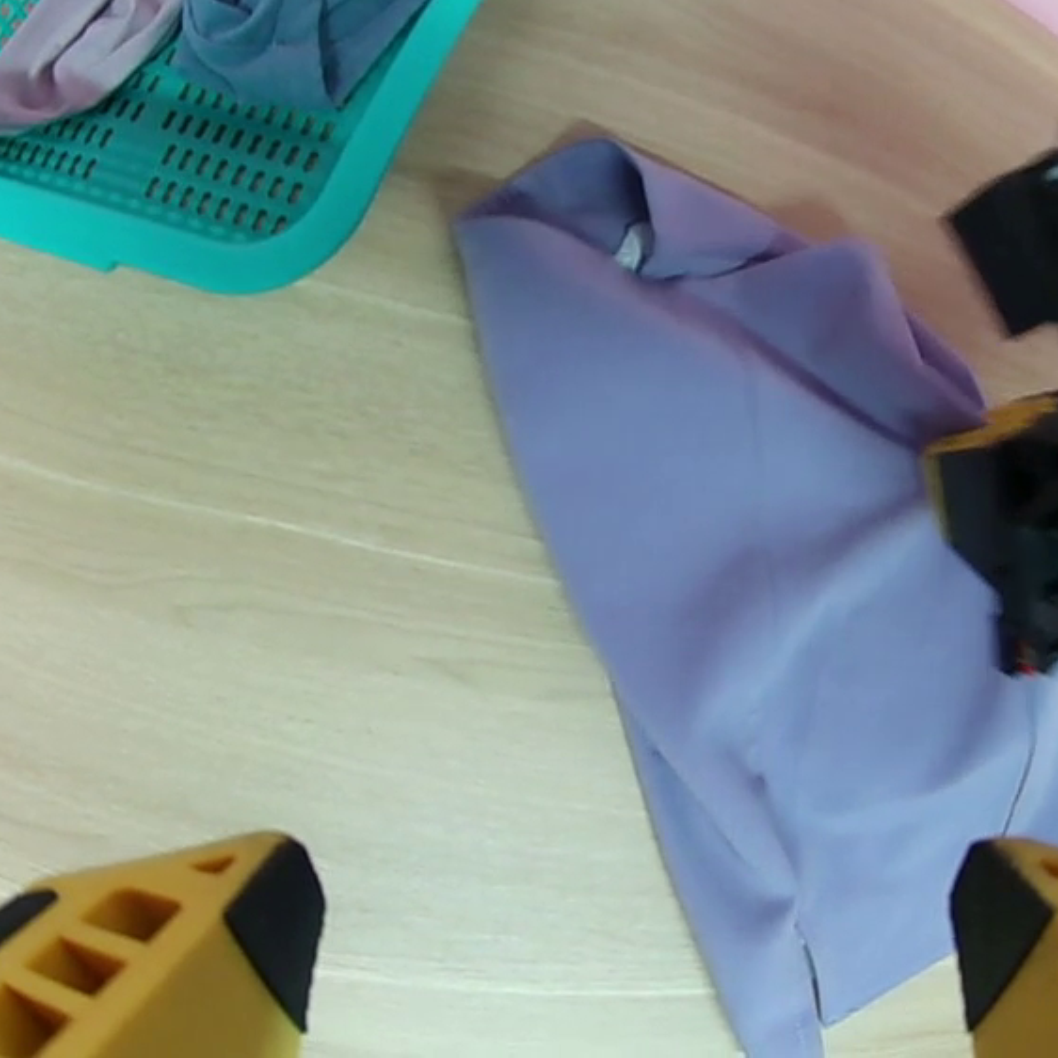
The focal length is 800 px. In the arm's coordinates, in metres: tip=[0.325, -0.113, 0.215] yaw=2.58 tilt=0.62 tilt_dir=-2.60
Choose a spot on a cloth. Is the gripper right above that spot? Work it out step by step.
Cloth: pixel (292, 14)
Spot straight below the gripper: (457, 664)
Error right in the picture: about -0.087 m
Error up in the picture: about 0.250 m
Picture right, in the arm's axes = (cos(yaw), sin(yaw)) = (cos(2.58), sin(2.58)) = (-0.846, 0.533)
Picture up, in the arm's axes = (-sin(yaw), cos(yaw)) = (-0.533, -0.846)
Move = error right * picture right + error up * picture up = -0.087 * (-0.846, 0.533) + 0.250 * (-0.533, -0.846) = (-0.060, -0.258) m
New position = tip + move = (0.325, -0.113) + (-0.060, -0.258) = (0.265, -0.371) m
Distance to move = sqrt((-0.060)^2 + (-0.258)^2) = 0.265 m
Lined up (within 0.02 m)? 0.265 >= 0.02, so no
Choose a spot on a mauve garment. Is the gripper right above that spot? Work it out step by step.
Mauve garment: pixel (721, 411)
Spot straight below the gripper: (457, 664)
Error right in the picture: about 0.094 m
Error up in the picture: about 0.096 m
Picture right, in the arm's axes = (cos(yaw), sin(yaw)) = (cos(2.58), sin(2.58)) = (-0.846, 0.533)
Picture up, in the arm's axes = (-sin(yaw), cos(yaw)) = (-0.533, -0.846)
Move = error right * picture right + error up * picture up = 0.094 * (-0.846, 0.533) + 0.096 * (-0.533, -0.846) = (-0.131, -0.031) m
New position = tip + move = (0.325, -0.113) + (-0.131, -0.031) = (0.194, -0.144) m
Distance to move = sqrt((-0.131)^2 + (-0.031)^2) = 0.135 m
Lined up (within 0.02 m)? 0.135 >= 0.02, so no
